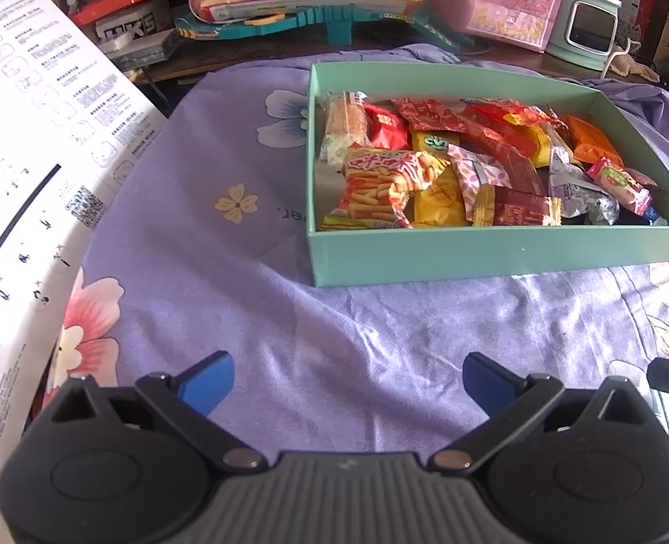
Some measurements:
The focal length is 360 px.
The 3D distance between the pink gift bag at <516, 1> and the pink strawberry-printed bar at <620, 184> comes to 40.2cm.
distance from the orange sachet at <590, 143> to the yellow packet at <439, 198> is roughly 21.3cm
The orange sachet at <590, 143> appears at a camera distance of 29.8cm.
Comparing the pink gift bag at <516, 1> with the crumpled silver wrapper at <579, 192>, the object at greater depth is the pink gift bag.
